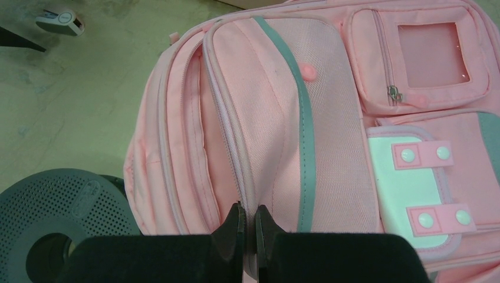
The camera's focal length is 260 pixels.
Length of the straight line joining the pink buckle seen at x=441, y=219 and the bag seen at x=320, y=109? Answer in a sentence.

The pink buckle seen at x=441, y=219 and the bag seen at x=320, y=109 are 148 millimeters apart.

